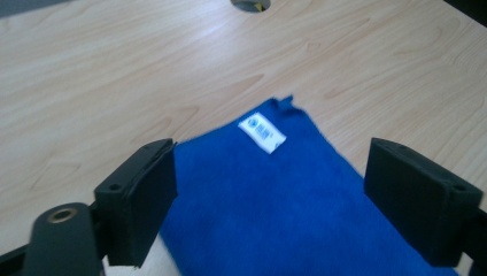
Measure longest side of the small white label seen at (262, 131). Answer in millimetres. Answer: around 34 mm
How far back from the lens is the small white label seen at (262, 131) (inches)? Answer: around 7.9 in
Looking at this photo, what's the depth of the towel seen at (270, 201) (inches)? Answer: around 7.1 in
